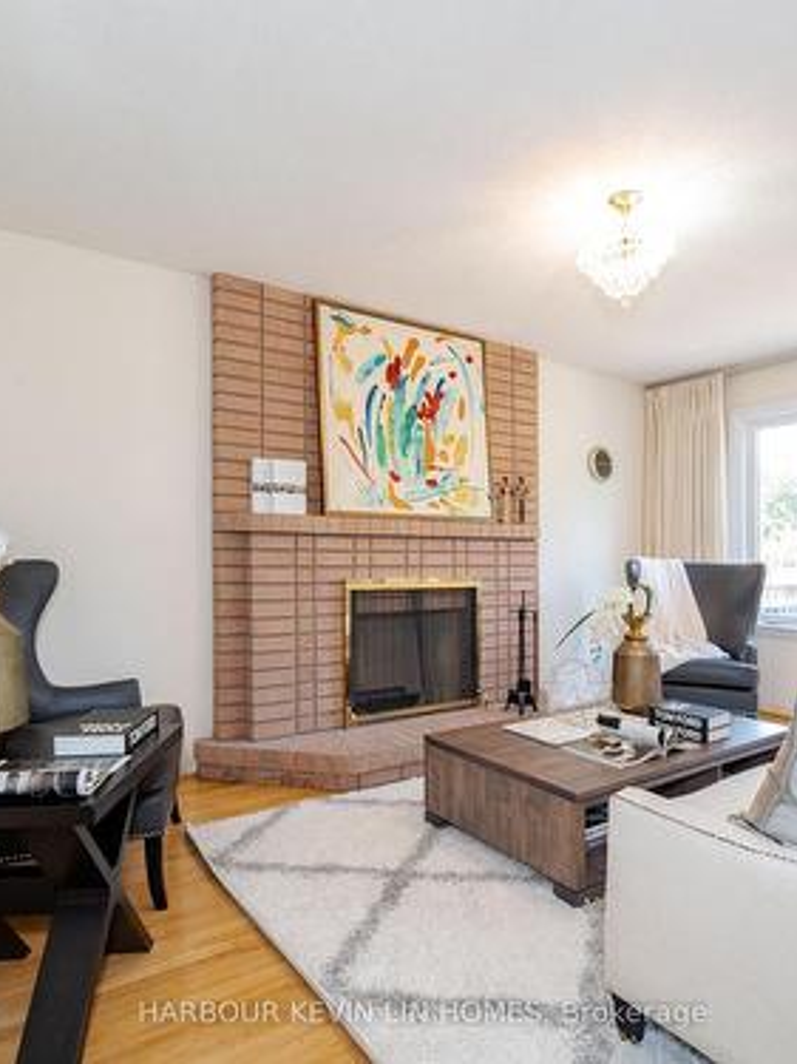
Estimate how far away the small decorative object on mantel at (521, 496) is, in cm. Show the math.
Edge pixels: (523, 475), (519, 524)
True size ~ 31.4 cm
Size in the image = sqrt((523 - 519)**2 + (524 - 475)**2) = 49 px
Focal length ~ 660 px
Distance from the camera = focal length * true size / size in the image = 660 * 31.4 / 49 = 422.9 cm
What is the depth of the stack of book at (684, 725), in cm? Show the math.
Edge pixels: (648, 713), (728, 730)
True size ~ 27.6 cm
Size in the image = sqrt((728 - 648)**2 + (730 - 713)**2) = 82 px
Distance from the camera = focal length * true size / size in the image = 660 * 27.6 / 82 = 222.1 cm
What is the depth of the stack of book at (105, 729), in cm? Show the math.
Edge pixels: (51, 739), (157, 728)
True size ~ 23.2 cm
Size in the image = sqrt((157 - 51)**2 + (739 - 728)**2) = 107 px
Distance from the camera = focal length * true size / size in the image = 660 * 23.2 / 107 = 143.1 cm
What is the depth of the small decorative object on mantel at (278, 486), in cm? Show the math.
Edge pixels: (249, 486), (307, 486)
True size ~ 28.3 cm
Size in the image = 307 - 249 = 58 px
Distance from the camera = focal length * true size / size in the image = 660 * 28.3 / 58 = 322.0 cm
